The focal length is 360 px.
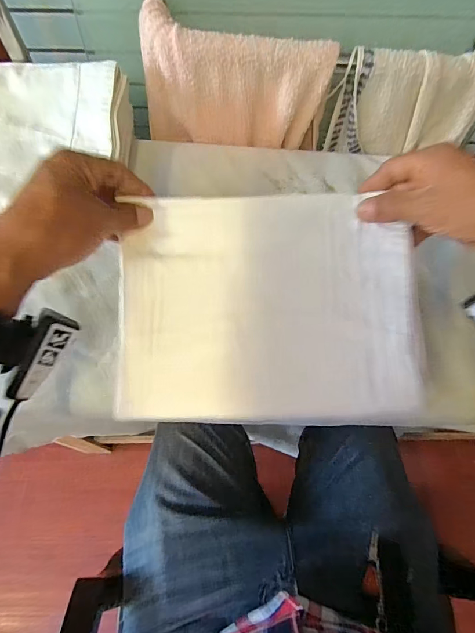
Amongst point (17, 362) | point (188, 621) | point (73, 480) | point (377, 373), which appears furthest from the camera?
point (73, 480)

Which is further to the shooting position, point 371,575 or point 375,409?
point 371,575

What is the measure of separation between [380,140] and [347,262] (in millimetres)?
326

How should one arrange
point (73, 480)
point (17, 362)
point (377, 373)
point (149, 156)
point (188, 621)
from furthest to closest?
point (73, 480), point (149, 156), point (188, 621), point (377, 373), point (17, 362)

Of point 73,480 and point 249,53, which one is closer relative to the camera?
point 249,53

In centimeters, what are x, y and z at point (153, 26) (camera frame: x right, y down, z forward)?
(-9.7, -33.8, 43.9)

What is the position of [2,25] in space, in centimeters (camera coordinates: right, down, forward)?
(-28.0, -34.7, 45.5)

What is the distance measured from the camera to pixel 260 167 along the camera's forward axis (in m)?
0.529

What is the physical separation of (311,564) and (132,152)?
1.941 feet

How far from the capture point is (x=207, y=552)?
46.1 centimetres

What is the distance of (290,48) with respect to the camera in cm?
43.6

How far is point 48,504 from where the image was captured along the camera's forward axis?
0.987 m

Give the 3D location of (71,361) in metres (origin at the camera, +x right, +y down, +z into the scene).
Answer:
(-0.174, 0.048, 0.386)

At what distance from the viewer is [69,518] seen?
0.994 metres

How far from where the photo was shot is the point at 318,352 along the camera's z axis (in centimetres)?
32.3

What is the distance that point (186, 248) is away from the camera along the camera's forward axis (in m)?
0.333

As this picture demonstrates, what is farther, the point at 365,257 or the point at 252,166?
the point at 252,166

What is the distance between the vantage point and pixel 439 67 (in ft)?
1.436

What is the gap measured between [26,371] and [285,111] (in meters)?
0.447

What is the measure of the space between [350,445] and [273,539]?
19.6 cm

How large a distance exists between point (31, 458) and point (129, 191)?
3.117ft

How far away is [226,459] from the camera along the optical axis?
566 mm

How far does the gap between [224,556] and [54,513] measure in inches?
29.83
